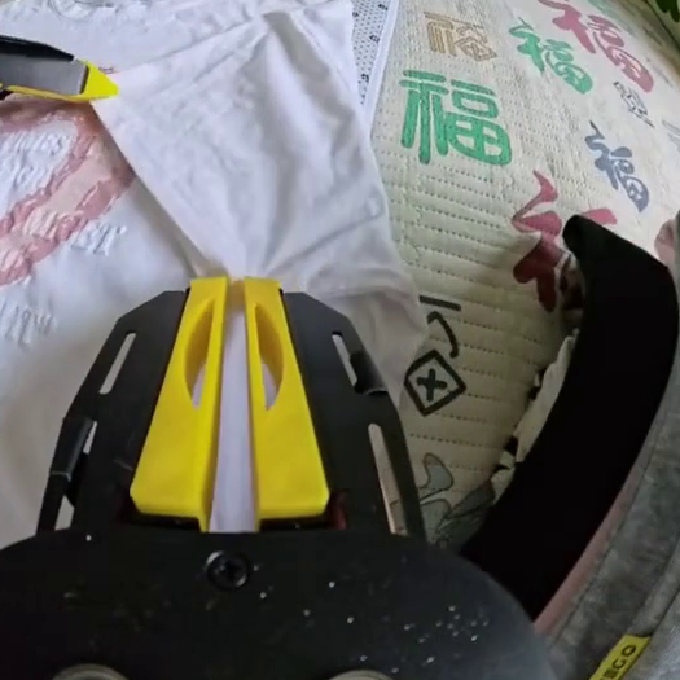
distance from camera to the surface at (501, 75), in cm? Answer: About 27.3 cm.
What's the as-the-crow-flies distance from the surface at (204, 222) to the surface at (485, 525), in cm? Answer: 21.6 cm or so.
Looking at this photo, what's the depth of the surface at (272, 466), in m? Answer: The depth is 0.067 m.
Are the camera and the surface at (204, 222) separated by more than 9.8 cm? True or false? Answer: true
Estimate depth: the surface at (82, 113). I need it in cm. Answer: 18.1 cm, roughly.
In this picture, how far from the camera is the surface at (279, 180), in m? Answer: It's about 0.188 m away.
